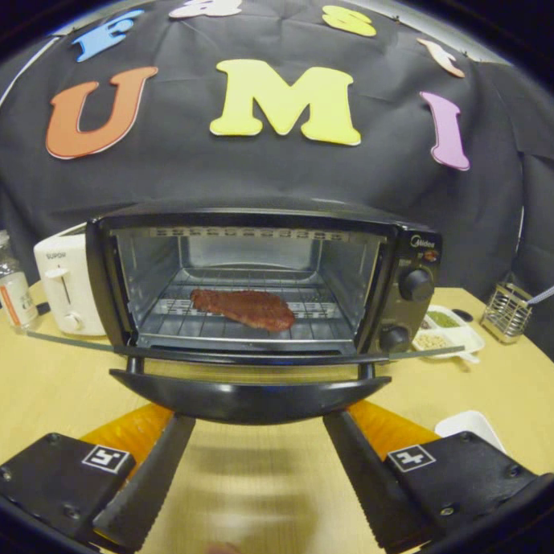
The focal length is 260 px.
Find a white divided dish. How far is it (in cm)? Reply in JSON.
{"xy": [447, 332], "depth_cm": 34.4}
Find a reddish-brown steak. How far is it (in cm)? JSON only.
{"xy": [244, 309], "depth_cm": 29.7}
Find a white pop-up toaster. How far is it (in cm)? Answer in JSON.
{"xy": [64, 285], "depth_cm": 27.1}
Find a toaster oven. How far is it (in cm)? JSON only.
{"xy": [263, 281], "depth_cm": 42.2}
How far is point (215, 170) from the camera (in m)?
0.50
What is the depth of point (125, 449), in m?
0.07
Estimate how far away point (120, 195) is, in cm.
49.0
